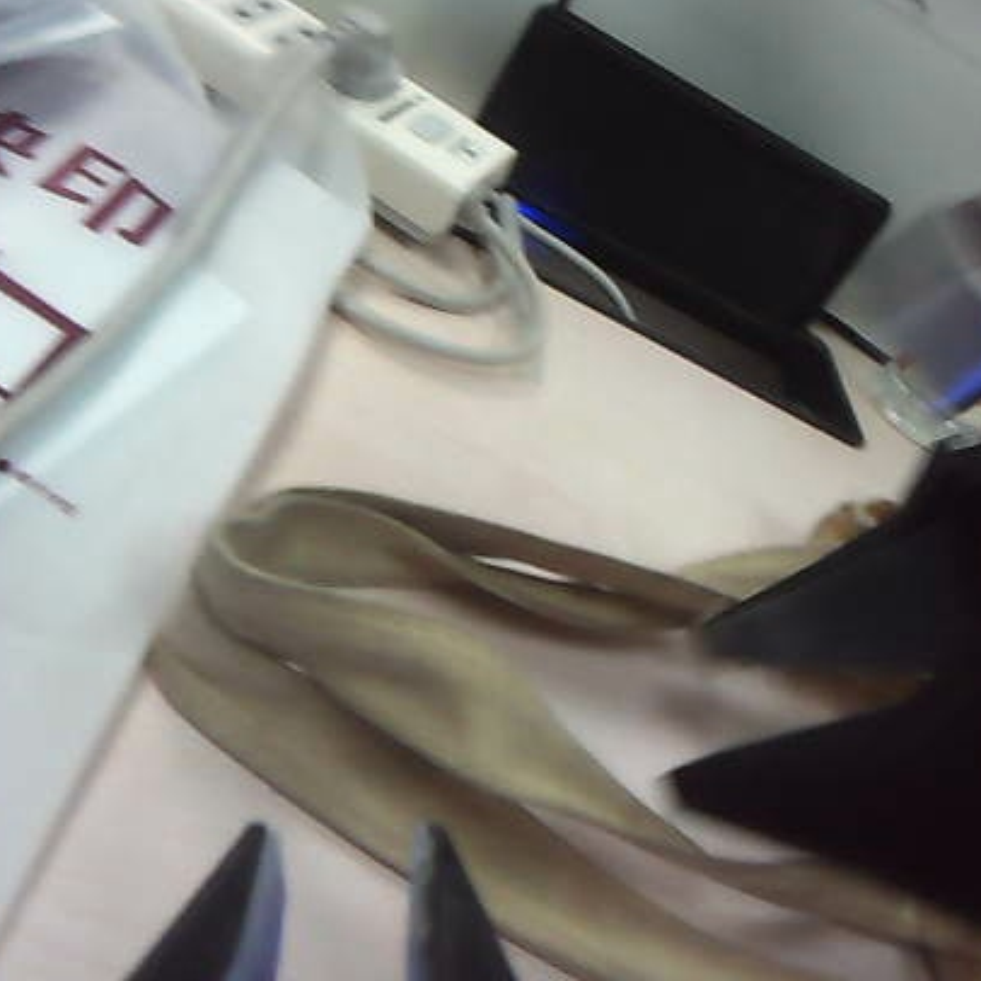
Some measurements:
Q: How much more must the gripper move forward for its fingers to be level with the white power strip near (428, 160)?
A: 15.0 inches.
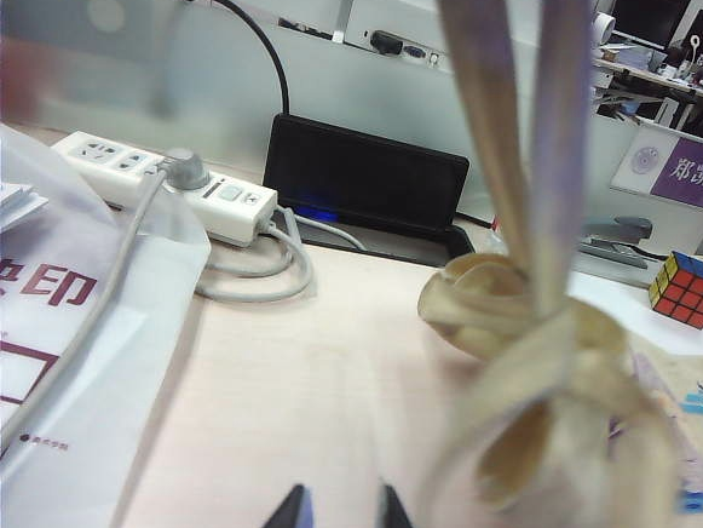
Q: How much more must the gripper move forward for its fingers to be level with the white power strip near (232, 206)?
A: 15.0 inches.
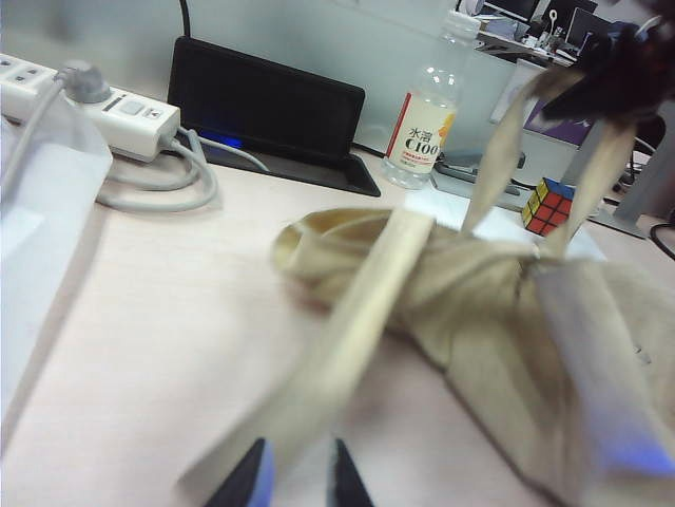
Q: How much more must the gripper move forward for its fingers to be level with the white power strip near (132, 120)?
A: 14.0 inches.
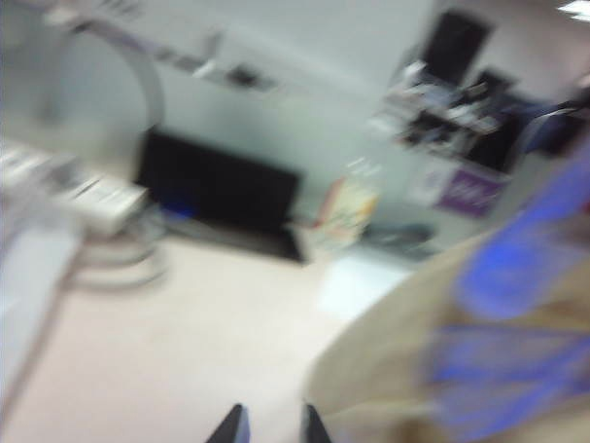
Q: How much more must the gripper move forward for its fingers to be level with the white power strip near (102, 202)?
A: 14.0 inches.
